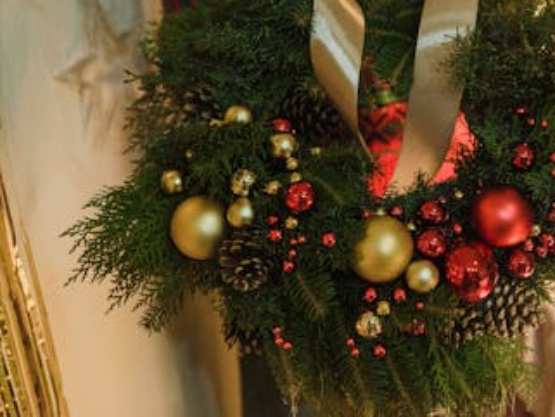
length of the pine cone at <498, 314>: 9 cm
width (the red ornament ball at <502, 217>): 5 cm
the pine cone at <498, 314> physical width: 4 cm
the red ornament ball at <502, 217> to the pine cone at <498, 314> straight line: 10 cm
